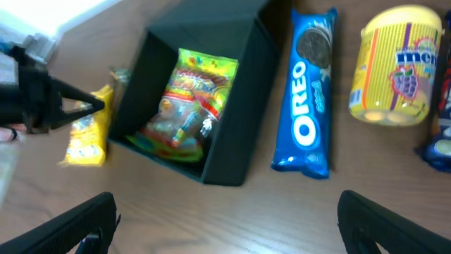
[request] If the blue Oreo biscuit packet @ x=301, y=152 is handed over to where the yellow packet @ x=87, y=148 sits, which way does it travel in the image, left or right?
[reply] left
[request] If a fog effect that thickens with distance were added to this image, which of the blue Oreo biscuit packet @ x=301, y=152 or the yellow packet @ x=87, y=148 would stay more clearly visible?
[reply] the blue Oreo biscuit packet
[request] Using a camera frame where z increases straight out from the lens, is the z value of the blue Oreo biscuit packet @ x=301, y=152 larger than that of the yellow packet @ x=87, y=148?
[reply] no
